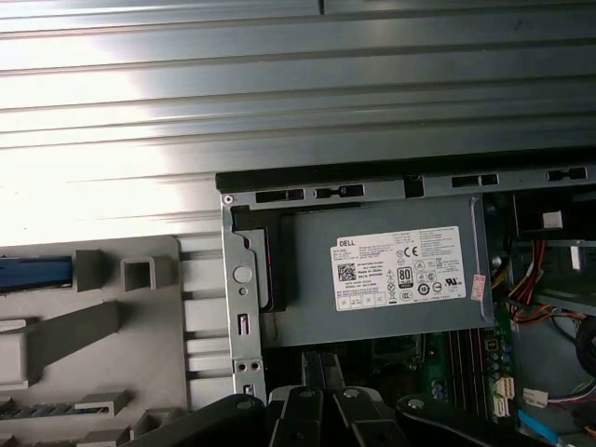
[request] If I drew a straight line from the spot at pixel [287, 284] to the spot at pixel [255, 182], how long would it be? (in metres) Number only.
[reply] 0.061
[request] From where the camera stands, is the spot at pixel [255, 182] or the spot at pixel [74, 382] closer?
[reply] spot at pixel [255, 182]
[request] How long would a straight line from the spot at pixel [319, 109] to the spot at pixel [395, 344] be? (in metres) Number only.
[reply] 0.244
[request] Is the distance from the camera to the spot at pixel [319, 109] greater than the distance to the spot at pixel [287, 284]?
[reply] Yes.
